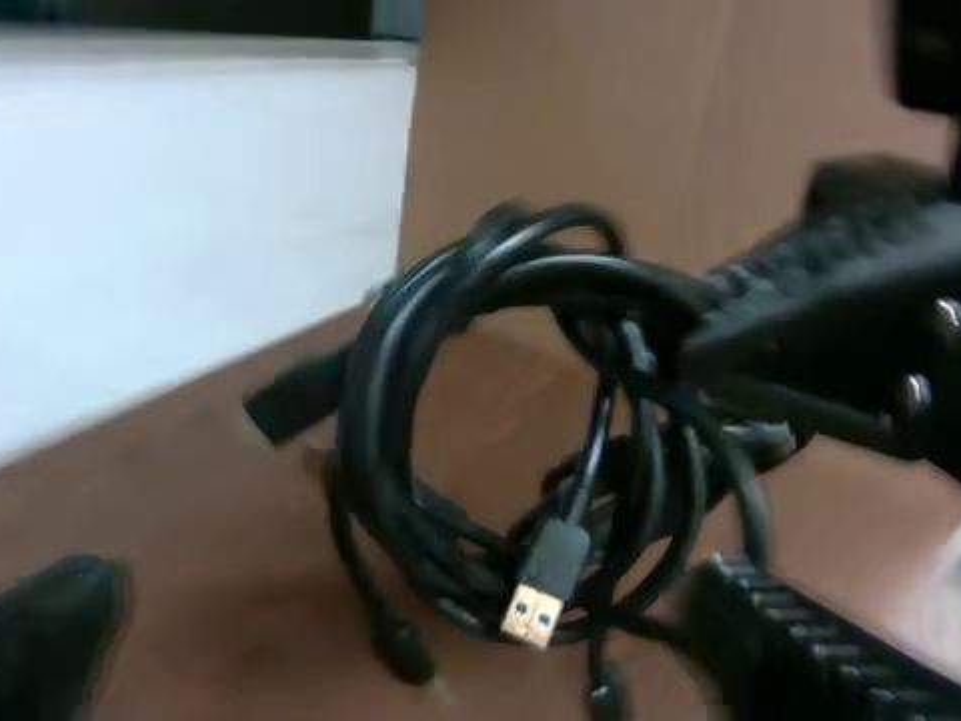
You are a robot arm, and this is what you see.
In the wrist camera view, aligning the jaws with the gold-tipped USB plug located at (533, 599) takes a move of 1 inch right and 2 inches down.
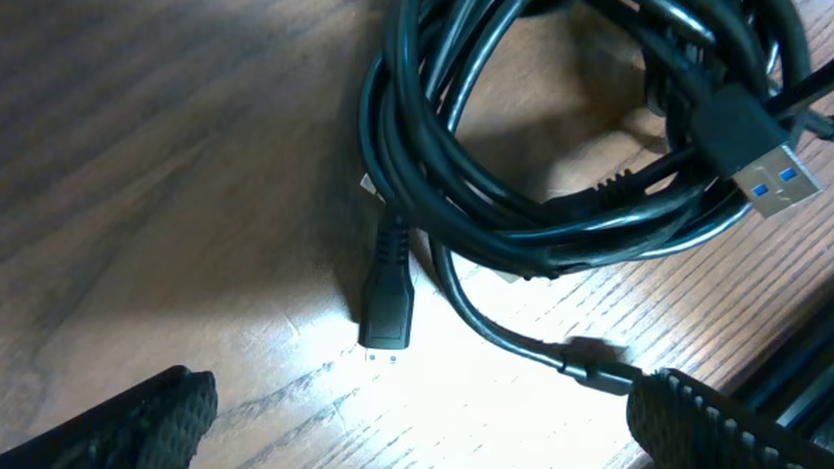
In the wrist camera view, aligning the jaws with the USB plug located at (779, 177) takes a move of 3 inches right and 2 inches up.
